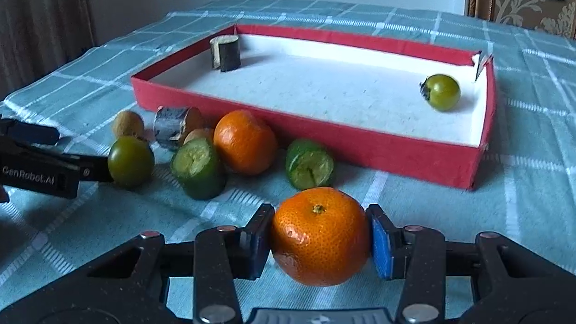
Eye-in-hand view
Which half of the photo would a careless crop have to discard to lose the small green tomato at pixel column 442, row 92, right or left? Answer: right
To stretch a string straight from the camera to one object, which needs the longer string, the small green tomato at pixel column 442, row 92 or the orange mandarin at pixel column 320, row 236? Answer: the small green tomato
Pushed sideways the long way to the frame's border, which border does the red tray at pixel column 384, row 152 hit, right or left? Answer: left
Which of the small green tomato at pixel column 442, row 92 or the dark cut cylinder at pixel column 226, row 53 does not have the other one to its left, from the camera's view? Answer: the dark cut cylinder
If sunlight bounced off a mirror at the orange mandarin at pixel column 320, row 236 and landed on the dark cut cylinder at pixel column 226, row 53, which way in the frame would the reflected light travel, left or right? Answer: left
